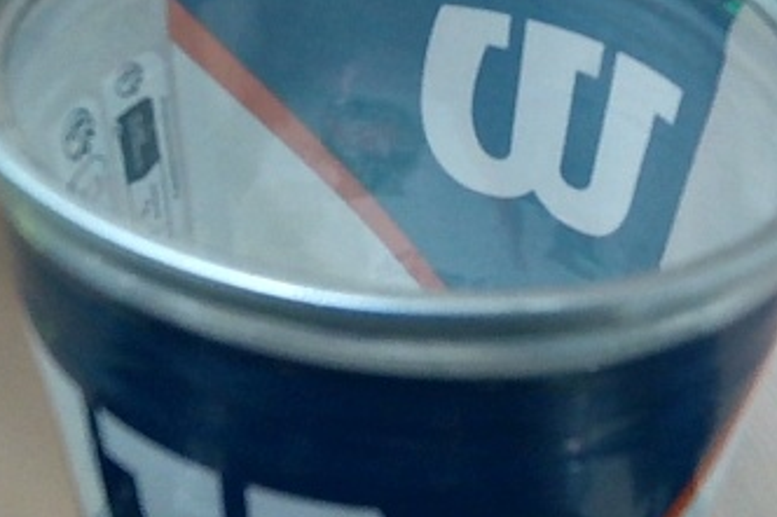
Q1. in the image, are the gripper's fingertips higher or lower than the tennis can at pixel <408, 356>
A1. Lower.

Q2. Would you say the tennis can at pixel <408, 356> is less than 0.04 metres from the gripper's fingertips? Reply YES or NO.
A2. NO.

